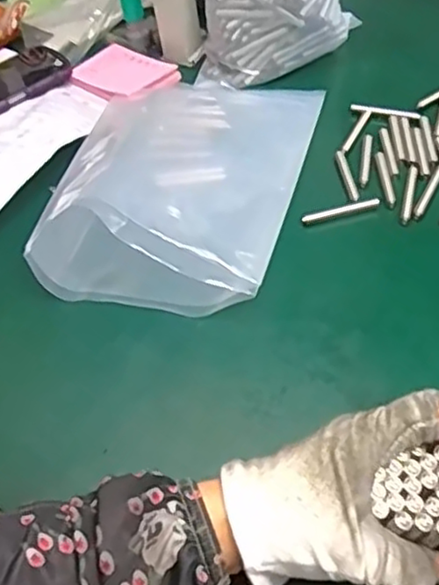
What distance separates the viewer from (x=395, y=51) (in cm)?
66.4

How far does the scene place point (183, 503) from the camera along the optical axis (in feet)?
1.016

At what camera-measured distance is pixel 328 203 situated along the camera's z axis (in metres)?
0.504

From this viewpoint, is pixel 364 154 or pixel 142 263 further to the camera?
pixel 364 154

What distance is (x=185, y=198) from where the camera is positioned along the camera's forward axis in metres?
0.481

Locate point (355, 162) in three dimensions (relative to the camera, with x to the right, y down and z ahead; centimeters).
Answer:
(10.9, -10.4, 53.1)

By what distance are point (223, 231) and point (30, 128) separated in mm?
240

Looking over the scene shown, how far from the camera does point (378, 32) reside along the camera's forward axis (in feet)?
2.230

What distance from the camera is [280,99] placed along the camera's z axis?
59.4 centimetres

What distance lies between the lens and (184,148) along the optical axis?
0.538 m

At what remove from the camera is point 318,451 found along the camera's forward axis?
0.313 meters

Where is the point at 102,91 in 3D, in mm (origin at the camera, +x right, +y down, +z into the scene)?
(-114, -196, 637)

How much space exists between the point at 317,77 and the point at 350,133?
9.3 centimetres

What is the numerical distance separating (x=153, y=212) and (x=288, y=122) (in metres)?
0.187

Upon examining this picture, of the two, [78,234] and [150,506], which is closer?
[150,506]

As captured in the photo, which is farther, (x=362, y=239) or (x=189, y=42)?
(x=189, y=42)

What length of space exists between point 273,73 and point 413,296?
284 millimetres

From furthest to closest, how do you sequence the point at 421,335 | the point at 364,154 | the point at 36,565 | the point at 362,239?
the point at 364,154
the point at 362,239
the point at 421,335
the point at 36,565

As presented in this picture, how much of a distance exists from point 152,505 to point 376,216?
0.280m

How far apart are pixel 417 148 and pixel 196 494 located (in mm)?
345

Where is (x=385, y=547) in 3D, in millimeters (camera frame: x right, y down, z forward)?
(70, 107, 294)

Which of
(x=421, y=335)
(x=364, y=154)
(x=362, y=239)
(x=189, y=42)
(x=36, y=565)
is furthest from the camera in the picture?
(x=189, y=42)

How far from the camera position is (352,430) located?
310mm
